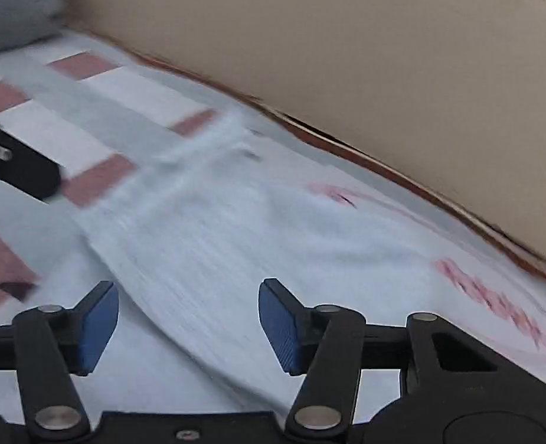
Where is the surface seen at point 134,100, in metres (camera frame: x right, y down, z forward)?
(-0.146, -0.131, 0.439)

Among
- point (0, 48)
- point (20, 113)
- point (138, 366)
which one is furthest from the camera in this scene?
point (0, 48)

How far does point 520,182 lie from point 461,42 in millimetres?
150

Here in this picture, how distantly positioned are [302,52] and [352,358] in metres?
0.410

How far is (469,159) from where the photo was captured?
41.0 centimetres

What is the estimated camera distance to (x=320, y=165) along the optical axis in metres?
0.425

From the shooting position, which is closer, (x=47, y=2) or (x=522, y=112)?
(x=522, y=112)

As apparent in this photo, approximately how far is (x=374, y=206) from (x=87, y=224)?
24.8 centimetres

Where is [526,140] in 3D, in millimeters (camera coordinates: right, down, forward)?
(252, -71, 370)

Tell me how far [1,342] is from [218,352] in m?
0.178

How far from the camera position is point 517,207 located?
0.407 metres

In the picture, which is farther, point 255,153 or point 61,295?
point 255,153

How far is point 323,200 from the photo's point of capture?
0.380 metres

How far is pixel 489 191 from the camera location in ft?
1.365

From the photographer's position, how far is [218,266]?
0.963ft

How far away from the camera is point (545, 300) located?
37.8 cm

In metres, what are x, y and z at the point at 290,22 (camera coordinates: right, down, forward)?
(0.024, -0.205, 0.423)

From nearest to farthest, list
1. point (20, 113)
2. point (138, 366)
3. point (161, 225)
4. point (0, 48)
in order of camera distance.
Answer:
point (138, 366) → point (161, 225) → point (20, 113) → point (0, 48)

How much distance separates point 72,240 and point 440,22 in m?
0.364

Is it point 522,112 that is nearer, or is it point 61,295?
point 61,295

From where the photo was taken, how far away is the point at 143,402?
21.1 centimetres

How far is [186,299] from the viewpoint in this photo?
0.267 meters

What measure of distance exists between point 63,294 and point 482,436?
25.0 centimetres
